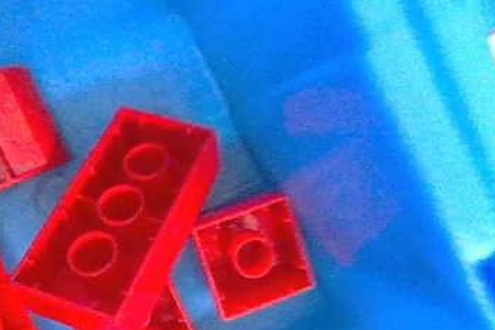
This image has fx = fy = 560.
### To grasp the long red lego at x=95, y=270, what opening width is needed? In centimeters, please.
3.5 centimetres wide.

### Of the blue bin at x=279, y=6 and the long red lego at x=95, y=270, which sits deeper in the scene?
The long red lego sits farther back.

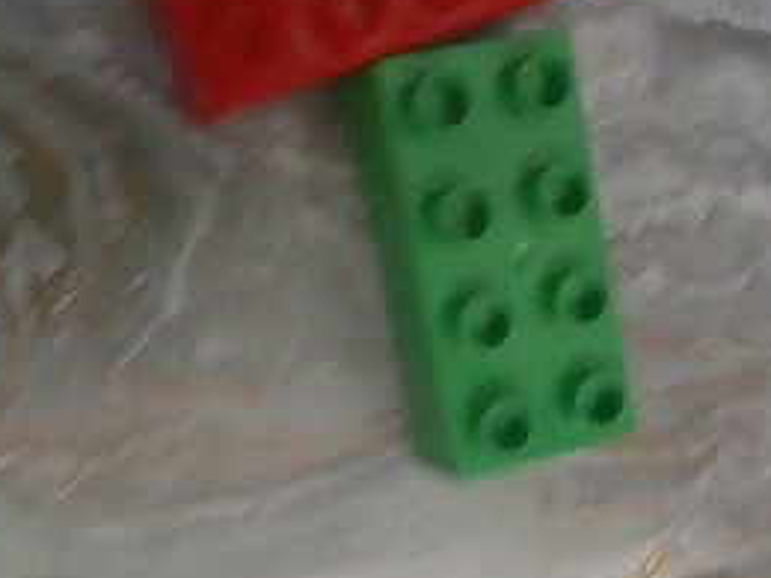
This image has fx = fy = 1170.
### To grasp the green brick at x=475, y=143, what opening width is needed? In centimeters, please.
3.5 centimetres wide.

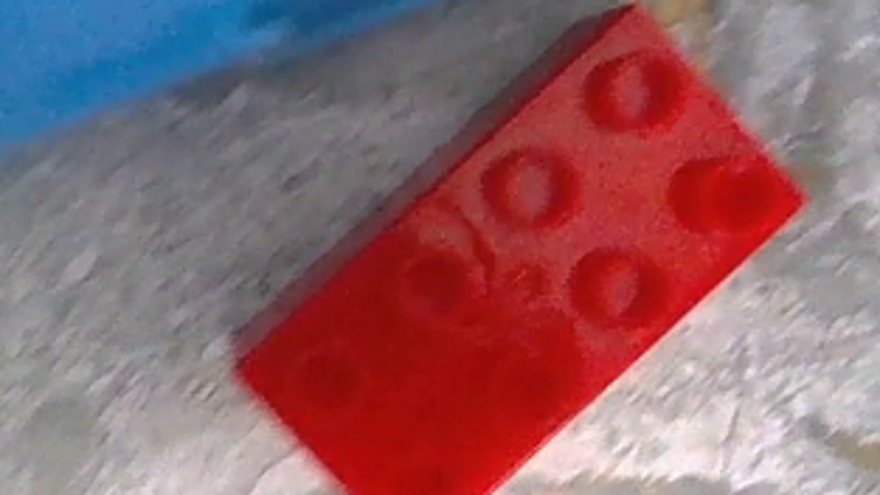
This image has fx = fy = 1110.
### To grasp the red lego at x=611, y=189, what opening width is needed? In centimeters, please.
3.3 centimetres wide.

